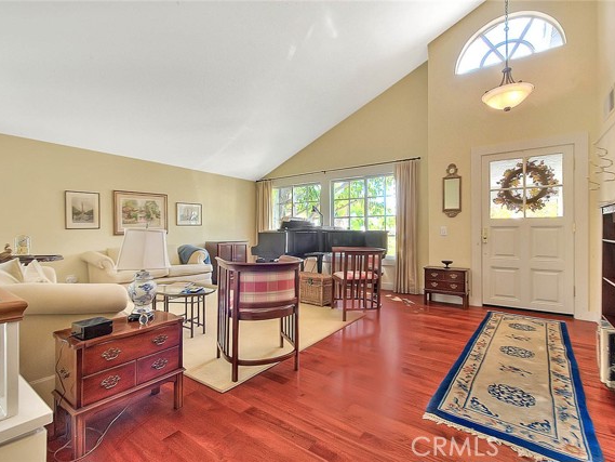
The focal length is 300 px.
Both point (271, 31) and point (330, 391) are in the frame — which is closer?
point (330, 391)

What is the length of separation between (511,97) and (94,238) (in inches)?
248

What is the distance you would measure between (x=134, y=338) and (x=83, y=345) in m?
0.25

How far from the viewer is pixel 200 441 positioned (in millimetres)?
1578

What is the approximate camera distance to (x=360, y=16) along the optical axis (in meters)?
3.76

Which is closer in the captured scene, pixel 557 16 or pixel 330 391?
pixel 330 391

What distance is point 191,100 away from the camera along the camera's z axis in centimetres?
437

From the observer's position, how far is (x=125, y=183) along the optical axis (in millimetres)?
5357

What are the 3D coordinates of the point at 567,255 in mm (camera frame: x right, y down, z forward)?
(3331, 317, 3831)

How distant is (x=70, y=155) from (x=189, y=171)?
2.07 metres

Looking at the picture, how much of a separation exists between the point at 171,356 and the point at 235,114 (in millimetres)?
4155

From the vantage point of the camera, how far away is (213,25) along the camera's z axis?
3.32 metres

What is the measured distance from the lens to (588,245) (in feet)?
12.2

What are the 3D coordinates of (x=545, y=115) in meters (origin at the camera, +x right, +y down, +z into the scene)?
(3.11, -1.52, 3.92)

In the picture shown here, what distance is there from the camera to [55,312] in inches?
70.7

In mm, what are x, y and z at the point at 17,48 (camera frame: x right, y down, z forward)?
(-2885, -1818, 2939)

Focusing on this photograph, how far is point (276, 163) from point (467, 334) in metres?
5.38

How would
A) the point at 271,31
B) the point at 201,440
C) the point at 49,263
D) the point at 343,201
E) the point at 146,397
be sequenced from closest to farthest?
1. the point at 201,440
2. the point at 146,397
3. the point at 271,31
4. the point at 49,263
5. the point at 343,201

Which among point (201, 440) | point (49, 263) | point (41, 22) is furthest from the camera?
point (49, 263)

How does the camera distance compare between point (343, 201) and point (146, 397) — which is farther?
point (343, 201)

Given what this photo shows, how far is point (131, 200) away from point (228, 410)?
481 centimetres

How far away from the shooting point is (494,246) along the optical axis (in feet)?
14.0

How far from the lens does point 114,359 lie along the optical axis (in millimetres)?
1586
